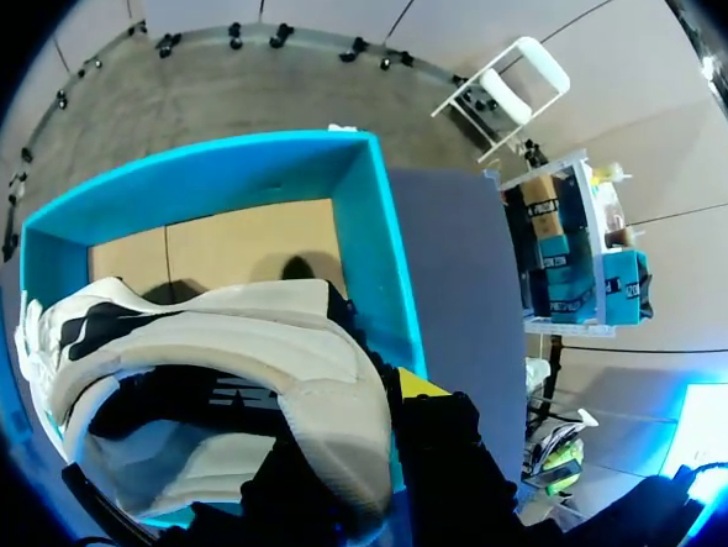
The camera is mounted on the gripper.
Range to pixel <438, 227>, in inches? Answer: 14.3
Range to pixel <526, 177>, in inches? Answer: 40.0
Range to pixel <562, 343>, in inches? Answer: 57.6
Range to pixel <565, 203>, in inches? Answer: 36.4
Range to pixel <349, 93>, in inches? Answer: 48.0
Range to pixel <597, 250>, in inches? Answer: 28.5
